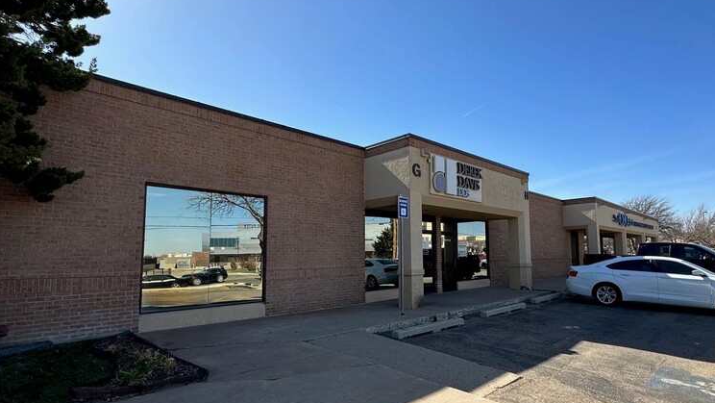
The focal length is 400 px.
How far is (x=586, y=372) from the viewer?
17.5 feet

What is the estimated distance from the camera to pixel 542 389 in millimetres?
4733

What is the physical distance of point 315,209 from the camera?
11111mm

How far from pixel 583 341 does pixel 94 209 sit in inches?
375

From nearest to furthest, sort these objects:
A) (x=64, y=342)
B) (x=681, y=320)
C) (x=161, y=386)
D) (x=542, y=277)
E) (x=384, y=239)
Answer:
(x=161, y=386) < (x=64, y=342) < (x=681, y=320) < (x=384, y=239) < (x=542, y=277)

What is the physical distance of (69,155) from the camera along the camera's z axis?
7.85 m

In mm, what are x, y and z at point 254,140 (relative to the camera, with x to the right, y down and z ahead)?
(-2475, -1454, 10220)

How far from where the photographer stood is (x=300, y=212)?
35.3ft

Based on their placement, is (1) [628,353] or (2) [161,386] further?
(1) [628,353]

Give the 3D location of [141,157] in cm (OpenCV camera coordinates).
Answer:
(-431, -87, 865)

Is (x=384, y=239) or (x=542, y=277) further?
(x=542, y=277)

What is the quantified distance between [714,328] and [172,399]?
10.5 meters

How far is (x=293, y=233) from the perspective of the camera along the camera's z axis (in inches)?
415

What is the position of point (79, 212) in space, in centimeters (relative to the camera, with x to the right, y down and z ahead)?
(-504, 22, 787)

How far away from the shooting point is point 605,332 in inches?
313

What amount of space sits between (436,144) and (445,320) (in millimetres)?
5636

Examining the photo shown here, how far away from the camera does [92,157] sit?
8088mm

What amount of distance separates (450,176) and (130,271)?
856 centimetres

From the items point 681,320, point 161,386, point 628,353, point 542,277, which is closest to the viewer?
point 161,386

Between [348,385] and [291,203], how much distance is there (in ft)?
20.8

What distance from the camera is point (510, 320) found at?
9.39 metres

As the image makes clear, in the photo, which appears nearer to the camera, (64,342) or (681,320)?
(64,342)

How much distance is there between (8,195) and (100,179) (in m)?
1.31
